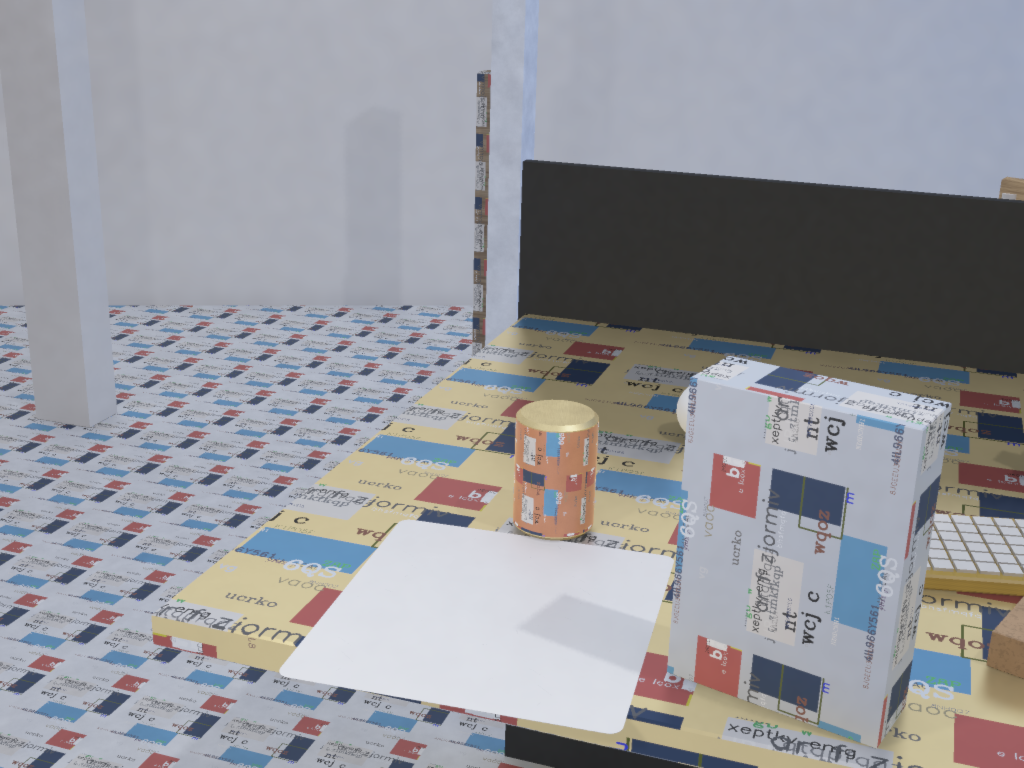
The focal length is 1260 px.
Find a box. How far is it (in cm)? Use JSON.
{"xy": [804, 542], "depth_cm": 83.1}
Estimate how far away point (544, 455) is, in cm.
109.4
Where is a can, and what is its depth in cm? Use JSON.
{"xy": [555, 469], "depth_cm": 109.6}
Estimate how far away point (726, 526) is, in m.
0.86
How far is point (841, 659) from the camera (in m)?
0.84
